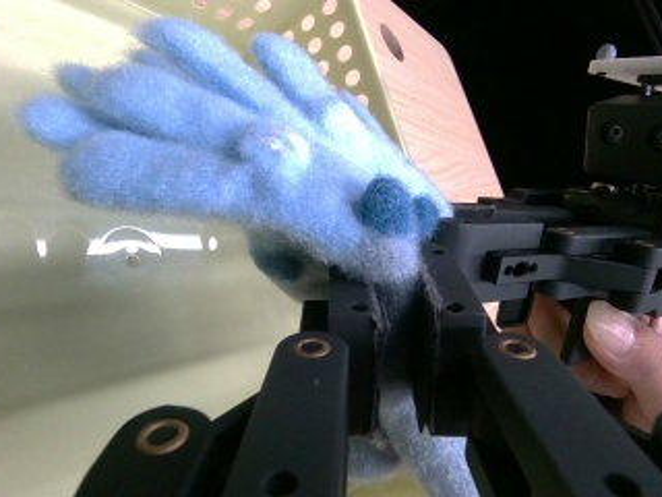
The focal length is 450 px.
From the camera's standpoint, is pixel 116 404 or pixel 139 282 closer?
pixel 116 404

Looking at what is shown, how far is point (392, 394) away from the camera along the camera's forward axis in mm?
90

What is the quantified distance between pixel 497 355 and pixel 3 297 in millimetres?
152

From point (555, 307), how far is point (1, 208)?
0.205 m

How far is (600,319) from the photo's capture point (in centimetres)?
15.4

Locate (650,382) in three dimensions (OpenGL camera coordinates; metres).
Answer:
(0.117, -0.049, -0.159)

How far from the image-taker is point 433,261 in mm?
93

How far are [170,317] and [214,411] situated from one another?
1.69 inches

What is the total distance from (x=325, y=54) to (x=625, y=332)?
19.6 cm

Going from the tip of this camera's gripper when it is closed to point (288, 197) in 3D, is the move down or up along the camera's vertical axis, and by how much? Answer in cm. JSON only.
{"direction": "up", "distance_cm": 1.7}

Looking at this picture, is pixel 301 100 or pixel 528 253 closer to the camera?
pixel 301 100

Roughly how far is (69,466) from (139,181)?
117 millimetres

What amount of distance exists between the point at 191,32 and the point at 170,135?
24mm

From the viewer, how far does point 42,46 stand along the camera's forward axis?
183mm

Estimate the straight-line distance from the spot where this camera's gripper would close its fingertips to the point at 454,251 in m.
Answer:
0.027

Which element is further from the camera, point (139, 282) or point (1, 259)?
point (139, 282)

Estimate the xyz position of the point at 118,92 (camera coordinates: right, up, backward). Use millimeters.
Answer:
(-40, 29, -86)

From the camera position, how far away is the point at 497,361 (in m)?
0.064

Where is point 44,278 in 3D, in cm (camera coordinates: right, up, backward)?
(-9.8, -1.0, -15.7)

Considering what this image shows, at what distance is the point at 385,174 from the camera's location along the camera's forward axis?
101 millimetres

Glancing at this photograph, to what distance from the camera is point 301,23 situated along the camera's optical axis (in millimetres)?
256

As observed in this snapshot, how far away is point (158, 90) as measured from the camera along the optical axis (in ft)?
0.286

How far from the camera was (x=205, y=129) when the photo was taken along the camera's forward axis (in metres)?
0.088

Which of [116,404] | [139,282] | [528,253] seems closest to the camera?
[528,253]

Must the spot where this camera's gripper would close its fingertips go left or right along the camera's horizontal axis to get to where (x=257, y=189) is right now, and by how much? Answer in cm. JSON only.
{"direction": "left", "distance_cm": 2.8}

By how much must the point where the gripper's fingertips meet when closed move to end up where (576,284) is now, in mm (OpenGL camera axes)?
(64, -4, -26)

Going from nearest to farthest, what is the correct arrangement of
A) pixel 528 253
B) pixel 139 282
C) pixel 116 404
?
1. pixel 528 253
2. pixel 116 404
3. pixel 139 282
